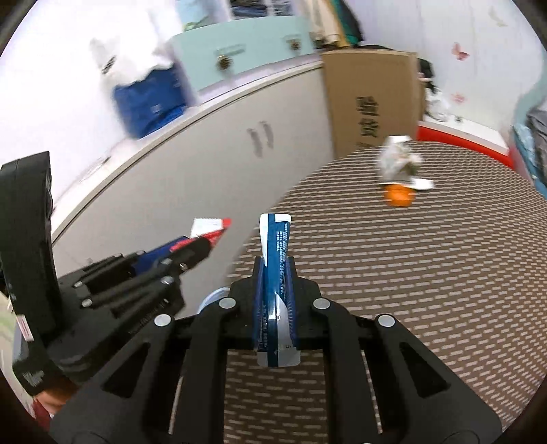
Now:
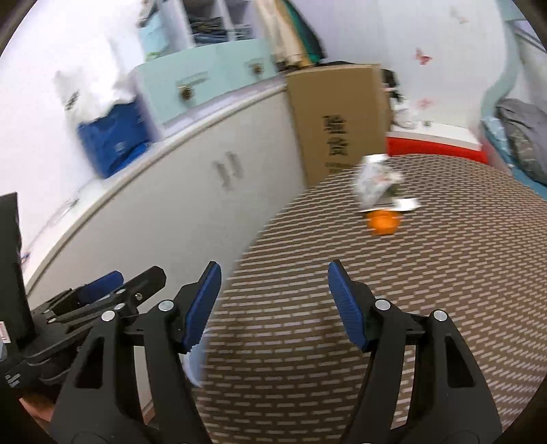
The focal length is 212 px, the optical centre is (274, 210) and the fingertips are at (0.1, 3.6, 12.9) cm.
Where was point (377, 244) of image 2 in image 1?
[391, 213]
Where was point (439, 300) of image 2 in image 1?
[434, 280]
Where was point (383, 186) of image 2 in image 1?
[401, 163]
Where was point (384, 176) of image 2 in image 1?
[403, 154]
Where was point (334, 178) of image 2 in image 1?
[360, 152]
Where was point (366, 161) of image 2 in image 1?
[390, 141]
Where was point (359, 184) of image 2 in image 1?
[382, 160]
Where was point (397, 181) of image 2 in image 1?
[418, 163]
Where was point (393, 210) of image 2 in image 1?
[409, 187]
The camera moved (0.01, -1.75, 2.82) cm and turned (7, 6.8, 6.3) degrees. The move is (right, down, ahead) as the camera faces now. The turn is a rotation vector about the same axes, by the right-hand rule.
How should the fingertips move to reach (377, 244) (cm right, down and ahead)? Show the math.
Same point in image 1: (391, 213)
Lens distortion: too large to triangulate
Depth ≈ 20.1 cm
Right of the camera ≈ 10.8 cm
Down from the camera ≈ 3.5 cm
Offset = (right, down, depth) − fingertips = (10.8, 3.5, 20.1) − (0.1, 3.6, 12.9) = (10.7, -0.1, 7.2) cm
Would the fingertips close on that exact spot? no
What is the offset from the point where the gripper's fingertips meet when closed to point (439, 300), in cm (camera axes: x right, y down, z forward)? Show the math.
Same point in image 1: (434, 280)
Lens distortion: too large to triangulate
Depth ≈ 13.2 cm
Right of the camera ≈ 14.6 cm
Down from the camera ≈ 7.9 cm
Offset = (right, down, depth) − fingertips = (14.6, 7.9, 13.2) − (0.1, 3.6, 12.9) = (14.5, 4.3, 0.3) cm
Would the fingertips close on that exact spot? no
